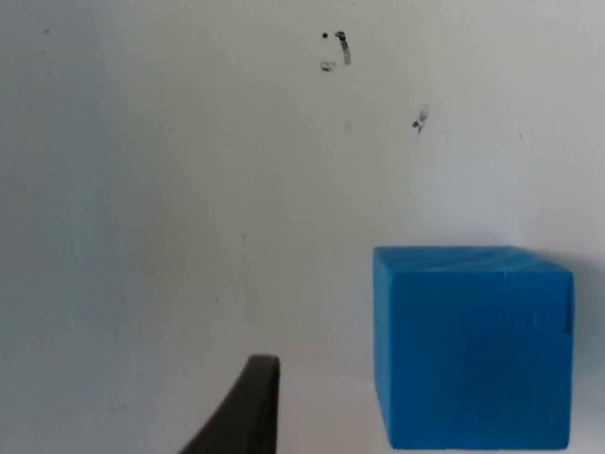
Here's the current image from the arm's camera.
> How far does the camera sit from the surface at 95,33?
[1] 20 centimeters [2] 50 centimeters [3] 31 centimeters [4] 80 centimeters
[1]
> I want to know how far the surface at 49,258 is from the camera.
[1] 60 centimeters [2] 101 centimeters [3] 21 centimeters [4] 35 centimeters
[3]
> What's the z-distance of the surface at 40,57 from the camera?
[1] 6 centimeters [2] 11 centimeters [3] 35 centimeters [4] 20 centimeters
[4]
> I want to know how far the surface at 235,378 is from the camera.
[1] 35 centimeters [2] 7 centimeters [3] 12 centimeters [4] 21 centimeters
[4]
